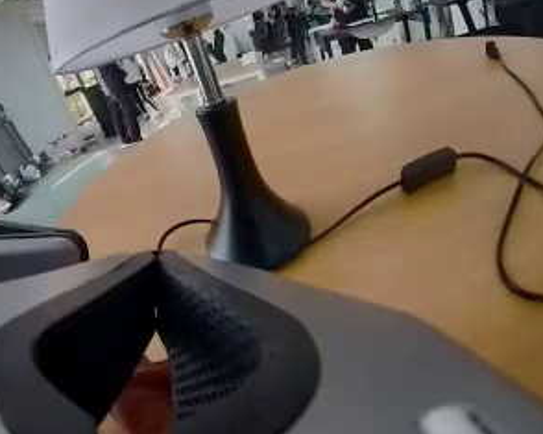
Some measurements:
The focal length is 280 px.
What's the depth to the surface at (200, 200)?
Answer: Depth: 13.4 inches.
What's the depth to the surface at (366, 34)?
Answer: Depth: 85.2 inches.
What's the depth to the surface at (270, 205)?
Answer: Depth: 9.7 inches.
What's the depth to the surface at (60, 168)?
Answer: Depth: 110.8 inches.
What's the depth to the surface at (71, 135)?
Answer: Depth: 137.1 inches.
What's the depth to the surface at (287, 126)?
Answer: Depth: 17.9 inches.
